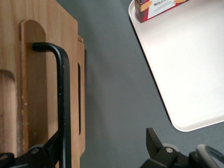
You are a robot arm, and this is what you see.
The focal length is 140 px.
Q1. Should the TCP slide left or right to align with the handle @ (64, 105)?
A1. Left.

